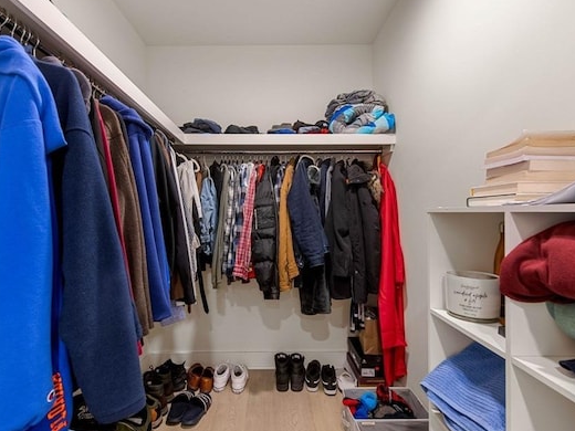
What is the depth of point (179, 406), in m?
1.792
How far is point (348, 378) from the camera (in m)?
2.057
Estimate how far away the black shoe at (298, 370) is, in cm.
207.0
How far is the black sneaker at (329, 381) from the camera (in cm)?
206.2
